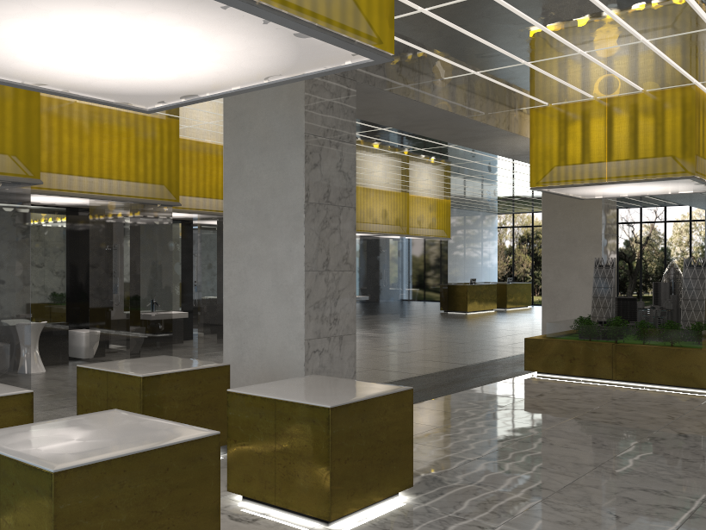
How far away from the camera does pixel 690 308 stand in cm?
1827

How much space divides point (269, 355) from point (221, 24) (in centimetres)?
672

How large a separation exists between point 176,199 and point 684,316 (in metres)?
11.7

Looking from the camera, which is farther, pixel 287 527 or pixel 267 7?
pixel 287 527

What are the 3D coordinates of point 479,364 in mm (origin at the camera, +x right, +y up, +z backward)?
(3042, -2482, -19435)

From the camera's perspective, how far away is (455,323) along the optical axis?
109 ft

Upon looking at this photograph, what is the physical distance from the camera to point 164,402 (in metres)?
8.52

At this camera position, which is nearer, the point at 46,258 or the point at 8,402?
the point at 8,402

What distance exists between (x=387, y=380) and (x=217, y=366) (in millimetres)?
7389

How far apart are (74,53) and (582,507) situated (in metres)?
6.58

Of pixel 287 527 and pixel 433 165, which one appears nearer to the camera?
pixel 287 527

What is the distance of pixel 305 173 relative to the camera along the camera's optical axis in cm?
1079

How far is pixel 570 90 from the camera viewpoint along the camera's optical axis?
15693mm

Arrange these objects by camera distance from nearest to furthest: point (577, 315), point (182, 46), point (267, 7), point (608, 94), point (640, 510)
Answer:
point (267, 7), point (182, 46), point (640, 510), point (608, 94), point (577, 315)

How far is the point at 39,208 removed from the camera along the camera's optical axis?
16214mm

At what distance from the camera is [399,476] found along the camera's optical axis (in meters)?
7.84

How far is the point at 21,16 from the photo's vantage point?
15.5ft

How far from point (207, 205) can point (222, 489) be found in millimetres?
13073

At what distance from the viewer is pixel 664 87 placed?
51.7 ft

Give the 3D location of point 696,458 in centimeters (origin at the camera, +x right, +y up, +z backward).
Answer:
(424, -246, -1042)

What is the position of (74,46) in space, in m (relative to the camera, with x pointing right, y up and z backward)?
(-2.15, 1.72, -5.47)

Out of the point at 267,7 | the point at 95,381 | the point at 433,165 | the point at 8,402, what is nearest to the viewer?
the point at 267,7

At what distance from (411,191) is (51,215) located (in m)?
21.2
